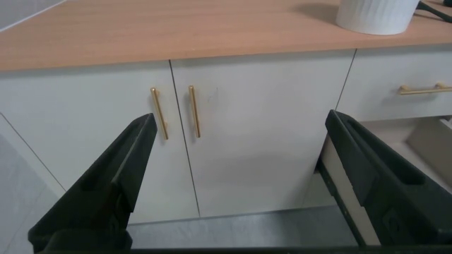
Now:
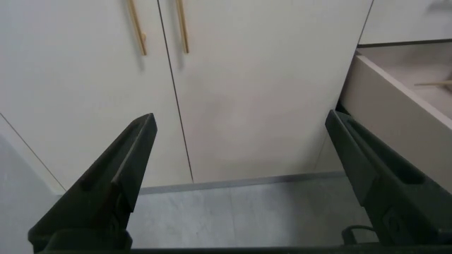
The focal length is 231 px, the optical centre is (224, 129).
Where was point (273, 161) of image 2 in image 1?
[267, 198]
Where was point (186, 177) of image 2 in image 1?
[193, 212]
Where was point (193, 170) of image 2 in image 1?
[200, 207]
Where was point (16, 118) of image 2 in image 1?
[62, 178]
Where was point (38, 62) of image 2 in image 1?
[85, 143]
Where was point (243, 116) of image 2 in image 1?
[241, 169]
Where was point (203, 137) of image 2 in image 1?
[209, 184]
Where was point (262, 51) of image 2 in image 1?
[256, 129]
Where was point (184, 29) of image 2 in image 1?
[197, 122]
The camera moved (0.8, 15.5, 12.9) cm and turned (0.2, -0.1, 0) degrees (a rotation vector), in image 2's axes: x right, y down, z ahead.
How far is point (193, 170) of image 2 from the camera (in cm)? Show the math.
In image 1: (200, 207)
Lens distortion: small
Without the rotation = (200, 207) rotated by (-0.2, 0.1, 0) degrees = (200, 208)
Parallax in y = 208 − 170 = 38 px
Pixels from centre = 208 − 129 = 79 px
Depth = (focal length × move down − pixels from centre × move ahead) / parallax = (231 × 15.5 − 79 × 12.9) / 38 = (3580.5 − 1019.1) / 38 = 2561.4 / 38 = 67.4 cm
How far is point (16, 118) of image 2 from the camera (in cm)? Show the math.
In image 1: (62, 178)
Lens distortion: small
Without the rotation = (62, 178) rotated by (-0.2, 0.1, 0) degrees = (62, 179)
Parallax in y = 179 − 118 = 61 px
Pixels from centre = 179 − 129 = 50 px
Depth = (focal length × move down − pixels from centre × move ahead) / parallax = (231 × 15.5 − 50 × 12.9) / 61 = (3580.5 − 645) / 61 = 2935.5 / 61 = 48.1 cm
